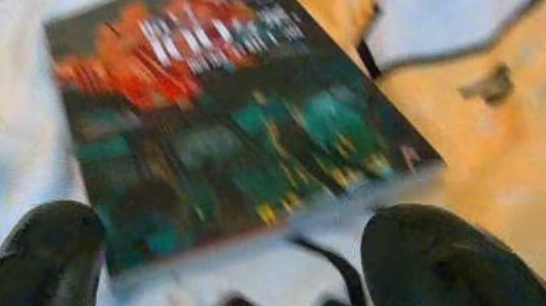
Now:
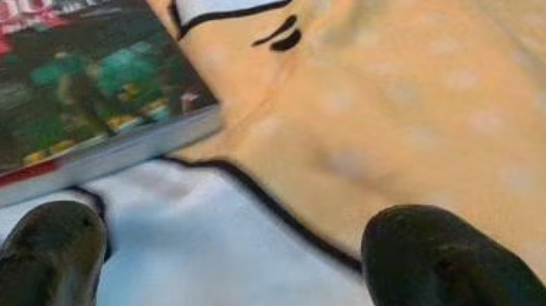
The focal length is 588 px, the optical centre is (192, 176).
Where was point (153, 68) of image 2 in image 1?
[362, 117]
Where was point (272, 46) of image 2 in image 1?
[485, 98]
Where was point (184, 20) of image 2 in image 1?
[379, 64]
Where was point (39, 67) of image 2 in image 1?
[241, 111]
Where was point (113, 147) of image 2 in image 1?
[347, 206]
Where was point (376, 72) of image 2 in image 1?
out of view
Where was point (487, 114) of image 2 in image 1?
out of view
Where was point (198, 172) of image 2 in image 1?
hidden
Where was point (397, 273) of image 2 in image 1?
on the gripper
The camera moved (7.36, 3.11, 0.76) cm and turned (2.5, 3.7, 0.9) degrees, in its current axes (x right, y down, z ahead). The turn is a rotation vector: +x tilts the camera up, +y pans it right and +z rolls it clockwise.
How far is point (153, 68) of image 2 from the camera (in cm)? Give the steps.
Same point in image 1: (362, 117)
Lens distortion: small
Corrected for the turn = (362, 117) rotated by (-2.5, -3.7, -0.9) degrees = (320, 141)
Shift in x = 320 − 153 = 167 px
Pixels from centre = 320 − 192 = 128 px
Depth = (focal length × move right − pixels from centre × move ahead) ÷ shift = (588 × 7.36 − 128 × 0.76) ÷ 167 = (4327.68 − 97.28) ÷ 167 = 4230.4 ÷ 167 = 25.3 cm
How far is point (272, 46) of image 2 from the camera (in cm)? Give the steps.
Same point in image 1: (485, 98)
Lens distortion: small
Corrected for the turn = (485, 98) rotated by (-2.5, -3.7, -0.9) degrees = (437, 122)
Shift in x = 437 − 272 = 165 px
Pixels from centre = 437 − 192 = 245 px
Depth = (focal length × move right − pixels from centre × move ahead) ÷ shift = (588 × 7.36 − 245 × 0.76) ÷ 165 = (4327.68 − 186.2) ÷ 165 = 4141.48 ÷ 165 = 25.1 cm
